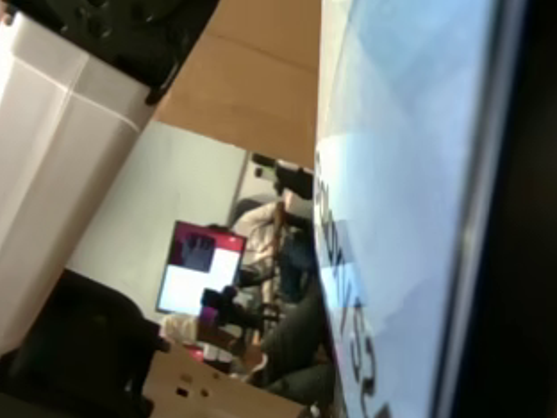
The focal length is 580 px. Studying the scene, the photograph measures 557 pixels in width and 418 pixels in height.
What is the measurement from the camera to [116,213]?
367.7 centimetres

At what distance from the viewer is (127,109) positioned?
9.09 inches

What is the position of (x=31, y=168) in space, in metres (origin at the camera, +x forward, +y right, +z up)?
(0.251, -0.097, 0.016)

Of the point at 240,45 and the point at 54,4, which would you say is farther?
the point at 240,45

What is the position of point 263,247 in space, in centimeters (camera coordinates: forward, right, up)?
(353.2, -7.6, -23.2)

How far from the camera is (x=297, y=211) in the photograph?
3.640 metres

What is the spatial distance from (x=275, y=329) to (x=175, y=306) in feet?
2.676

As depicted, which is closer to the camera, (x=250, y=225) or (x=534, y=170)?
(x=534, y=170)

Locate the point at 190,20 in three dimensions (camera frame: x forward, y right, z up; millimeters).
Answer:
(207, -29, 64)

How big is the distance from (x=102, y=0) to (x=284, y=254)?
3320 millimetres

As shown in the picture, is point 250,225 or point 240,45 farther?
point 250,225

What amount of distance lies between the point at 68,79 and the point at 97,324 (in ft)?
0.538

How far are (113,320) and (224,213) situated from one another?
11.098 ft

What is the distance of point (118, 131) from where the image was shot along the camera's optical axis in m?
0.239

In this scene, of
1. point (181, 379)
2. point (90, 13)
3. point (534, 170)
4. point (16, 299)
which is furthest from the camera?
point (181, 379)

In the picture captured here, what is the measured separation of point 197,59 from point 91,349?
0.574m

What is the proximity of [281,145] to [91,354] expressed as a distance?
0.546 meters

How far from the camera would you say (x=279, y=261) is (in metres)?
3.471

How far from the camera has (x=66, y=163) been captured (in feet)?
0.814

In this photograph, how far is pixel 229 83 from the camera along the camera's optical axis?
0.836 metres

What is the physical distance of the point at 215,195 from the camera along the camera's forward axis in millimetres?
3721

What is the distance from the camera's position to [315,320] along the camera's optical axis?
1988 mm

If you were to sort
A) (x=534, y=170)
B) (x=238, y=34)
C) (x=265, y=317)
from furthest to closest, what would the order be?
(x=265, y=317)
(x=238, y=34)
(x=534, y=170)
